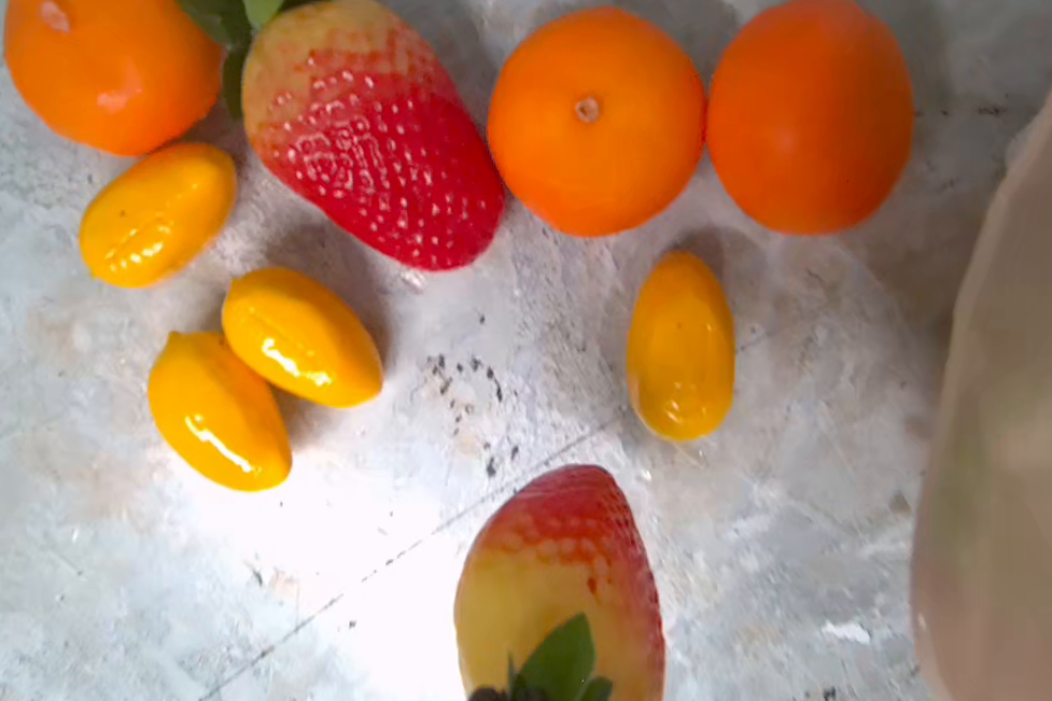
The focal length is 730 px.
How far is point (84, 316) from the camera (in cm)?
18.2
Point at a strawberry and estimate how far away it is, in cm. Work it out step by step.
Pixel: (363, 130)
Edge pixels: (255, 151), (435, 54)
Size in pixels = √((435 − 255)² + (151 − 54)²) = 204 px
Physical size ≈ 4.0 cm
Distance = focal length × physical size ÷ size in pixels = 730 × 4.0 ÷ 204 = 14.3 cm
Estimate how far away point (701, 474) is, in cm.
17.6
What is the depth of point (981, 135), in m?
0.160
